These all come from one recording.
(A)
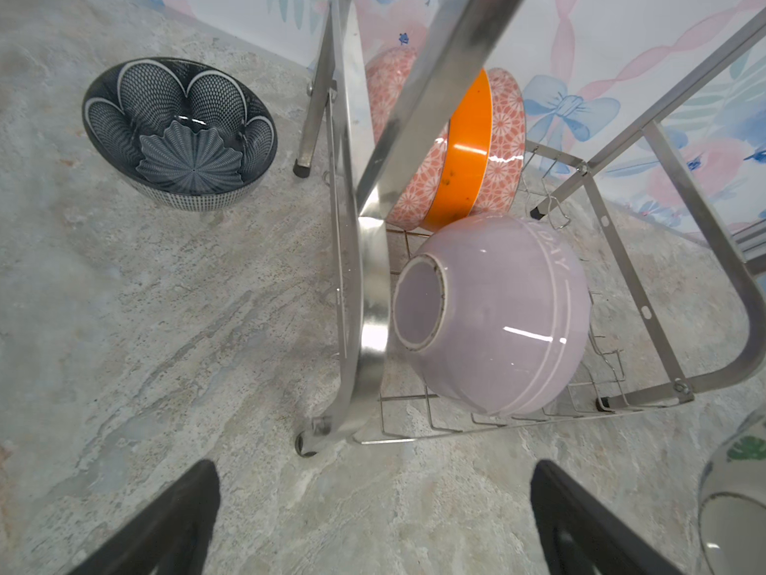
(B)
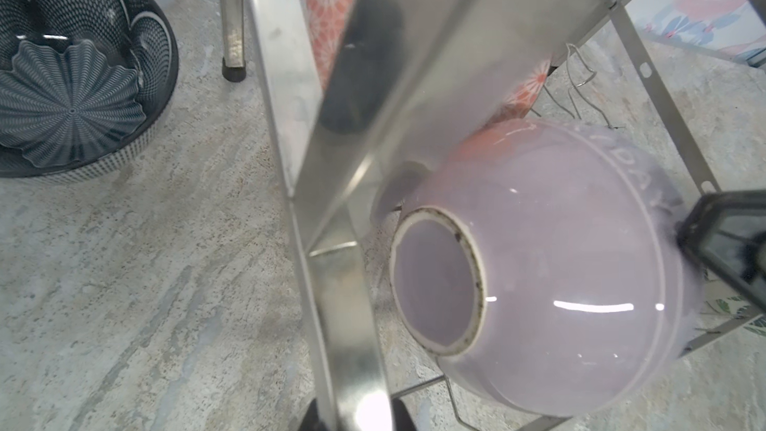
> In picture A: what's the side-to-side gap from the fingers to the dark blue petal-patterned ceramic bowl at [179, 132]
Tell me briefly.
Probably 15.5 cm to the left.
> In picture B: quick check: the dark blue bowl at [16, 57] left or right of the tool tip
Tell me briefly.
That's left.
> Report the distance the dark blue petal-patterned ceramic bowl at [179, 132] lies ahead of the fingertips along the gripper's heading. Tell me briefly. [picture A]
I'd say 22.8 cm.
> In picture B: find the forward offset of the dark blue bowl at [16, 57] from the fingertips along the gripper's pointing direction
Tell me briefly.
Roughly 14.0 cm ahead of the tips.
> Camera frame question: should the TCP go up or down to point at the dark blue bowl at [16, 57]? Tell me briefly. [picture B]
Up.
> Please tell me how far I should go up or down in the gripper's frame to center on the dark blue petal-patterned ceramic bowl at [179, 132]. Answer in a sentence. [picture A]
The dark blue petal-patterned ceramic bowl at [179, 132] is 7.2 cm up.
